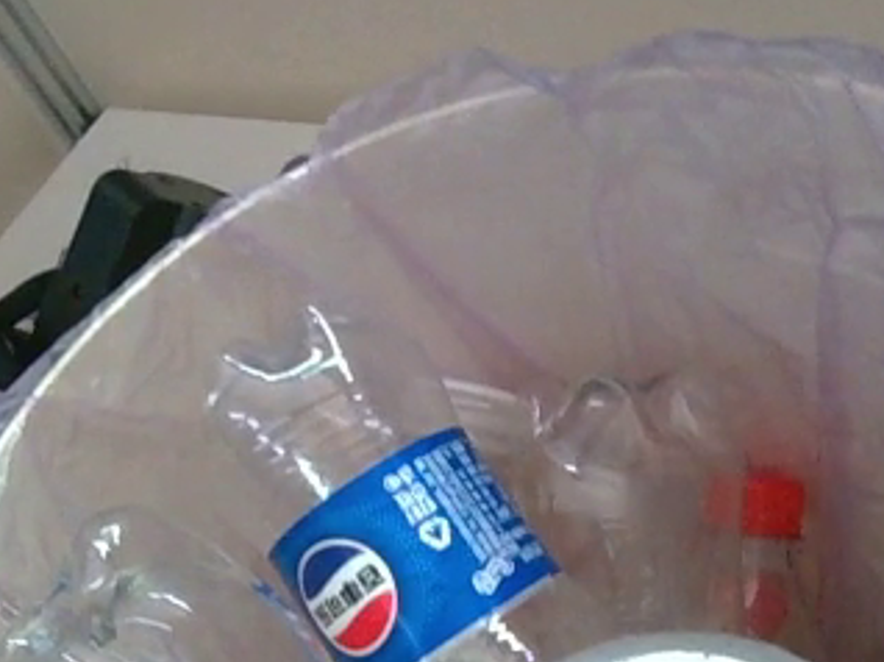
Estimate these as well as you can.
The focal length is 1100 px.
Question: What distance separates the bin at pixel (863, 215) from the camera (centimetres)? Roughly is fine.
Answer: About 25 centimetres.

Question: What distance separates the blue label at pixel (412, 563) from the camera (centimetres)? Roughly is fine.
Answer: About 24 centimetres.

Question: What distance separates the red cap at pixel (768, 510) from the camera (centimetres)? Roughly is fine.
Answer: About 33 centimetres.

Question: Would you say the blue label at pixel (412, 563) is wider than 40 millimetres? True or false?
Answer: true

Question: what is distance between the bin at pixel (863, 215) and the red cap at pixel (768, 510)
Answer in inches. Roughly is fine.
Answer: It comes to 4 inches.

